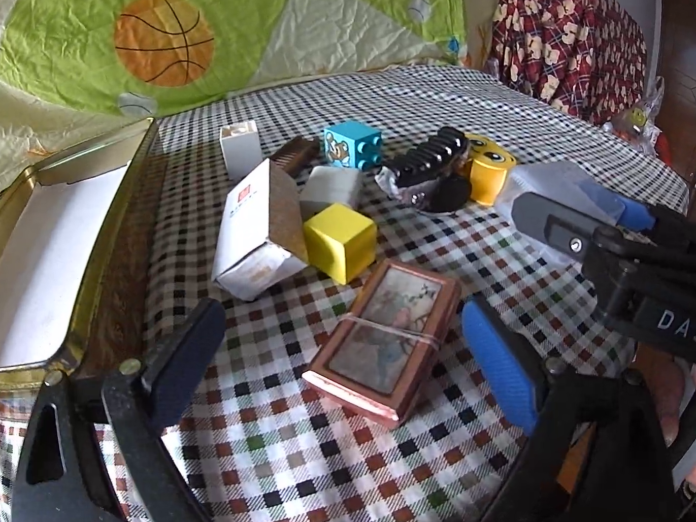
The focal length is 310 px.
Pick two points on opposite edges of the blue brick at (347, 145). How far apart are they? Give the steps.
Real size ≈ 5.1 cm
Edge pixels: (323, 146), (382, 145)
Apparent size = √((382 - 323)² + (146 - 145)²) = 59 px
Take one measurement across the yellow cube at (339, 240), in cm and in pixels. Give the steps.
Real size ≈ 3.7 cm
Edge pixels: (318, 270), (359, 213)
Apparent size = √((359 - 318)² + (270 - 213)²) = 70 px
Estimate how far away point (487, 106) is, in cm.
40.3
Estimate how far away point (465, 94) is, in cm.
46.0
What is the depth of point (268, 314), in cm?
14.6
